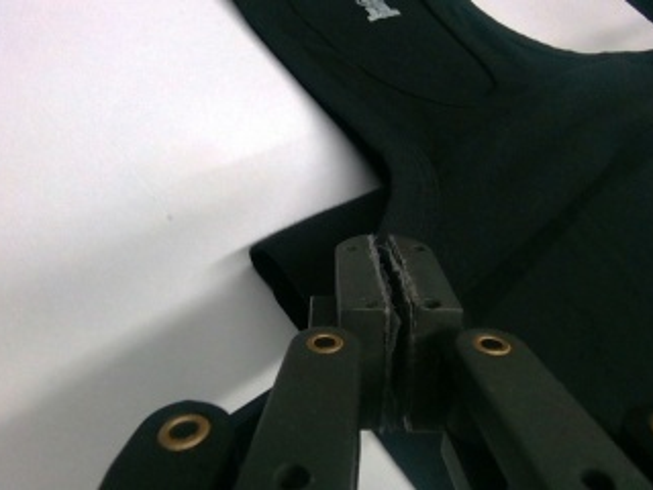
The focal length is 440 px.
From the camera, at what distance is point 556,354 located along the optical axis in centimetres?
19.5

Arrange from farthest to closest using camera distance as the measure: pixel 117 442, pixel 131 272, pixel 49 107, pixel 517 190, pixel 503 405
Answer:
pixel 517 190
pixel 49 107
pixel 131 272
pixel 117 442
pixel 503 405

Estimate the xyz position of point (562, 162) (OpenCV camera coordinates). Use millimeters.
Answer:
(141, -49, 259)

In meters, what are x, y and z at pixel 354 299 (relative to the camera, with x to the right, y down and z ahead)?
(0.005, 0.010, 0.085)

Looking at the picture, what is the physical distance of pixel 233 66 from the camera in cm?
22.3

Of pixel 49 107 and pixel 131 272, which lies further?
pixel 49 107

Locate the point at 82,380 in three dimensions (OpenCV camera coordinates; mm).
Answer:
(-72, 40, 132)

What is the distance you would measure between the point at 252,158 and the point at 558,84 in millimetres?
226

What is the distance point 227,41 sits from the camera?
23.1 cm

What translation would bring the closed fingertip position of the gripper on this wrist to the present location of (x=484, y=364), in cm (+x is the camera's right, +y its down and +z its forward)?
(1.1, 1.1, -4.6)

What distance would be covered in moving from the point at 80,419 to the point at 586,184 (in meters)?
0.285

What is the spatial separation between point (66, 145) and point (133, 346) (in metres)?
0.084

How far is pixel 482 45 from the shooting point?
1.017 feet

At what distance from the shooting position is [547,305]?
0.210 meters

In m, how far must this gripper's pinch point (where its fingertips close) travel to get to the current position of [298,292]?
0.057

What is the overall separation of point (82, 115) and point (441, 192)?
160 millimetres

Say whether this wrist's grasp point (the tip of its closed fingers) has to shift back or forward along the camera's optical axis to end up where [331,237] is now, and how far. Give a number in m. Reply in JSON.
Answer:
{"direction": "forward", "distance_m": 0.070}

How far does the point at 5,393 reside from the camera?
125mm

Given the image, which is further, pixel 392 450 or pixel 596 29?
pixel 596 29

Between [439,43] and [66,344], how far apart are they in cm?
27.8

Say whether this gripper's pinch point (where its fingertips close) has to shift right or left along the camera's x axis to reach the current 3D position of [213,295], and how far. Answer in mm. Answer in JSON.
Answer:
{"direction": "left", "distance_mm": 53}

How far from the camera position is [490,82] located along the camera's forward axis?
29.1 centimetres

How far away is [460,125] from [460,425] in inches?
8.39

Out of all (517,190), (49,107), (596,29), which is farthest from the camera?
(596,29)

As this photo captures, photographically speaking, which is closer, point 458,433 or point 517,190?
point 458,433

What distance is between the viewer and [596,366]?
199 mm

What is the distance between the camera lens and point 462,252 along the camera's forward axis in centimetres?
20.2
